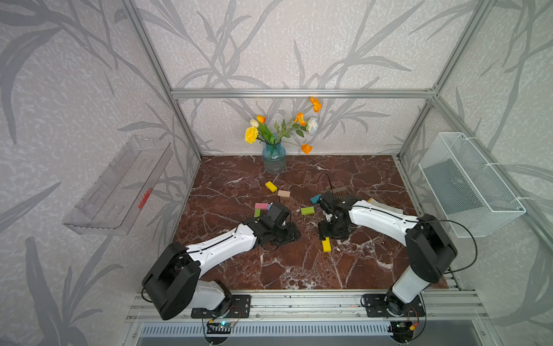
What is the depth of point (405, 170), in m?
1.220
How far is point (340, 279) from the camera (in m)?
0.811
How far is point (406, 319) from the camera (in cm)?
73.7
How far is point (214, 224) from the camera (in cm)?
95.9
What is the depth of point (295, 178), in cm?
114.2
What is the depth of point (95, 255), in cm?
62.2
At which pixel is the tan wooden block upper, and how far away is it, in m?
(282, 193), 1.059 m
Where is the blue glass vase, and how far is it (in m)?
(274, 156), 1.059 m
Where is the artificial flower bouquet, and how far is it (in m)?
(256, 131), 0.924 m
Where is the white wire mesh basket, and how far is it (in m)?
(483, 208), 0.609 m
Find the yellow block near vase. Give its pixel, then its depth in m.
(270, 185), 1.092 m
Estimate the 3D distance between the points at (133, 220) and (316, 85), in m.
0.856
